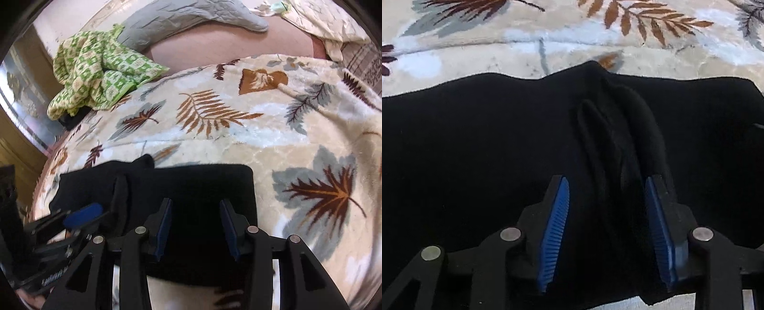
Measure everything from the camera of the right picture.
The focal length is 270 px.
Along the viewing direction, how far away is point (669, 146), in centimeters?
I'd estimate 15.0cm.

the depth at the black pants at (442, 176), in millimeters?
The black pants at (442, 176) sits about 129mm away.

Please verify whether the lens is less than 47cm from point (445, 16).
Yes.

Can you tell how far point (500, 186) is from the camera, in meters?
It's about 0.132m away.

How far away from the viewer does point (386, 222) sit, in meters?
0.115m from the camera.

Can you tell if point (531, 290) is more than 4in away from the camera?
No.

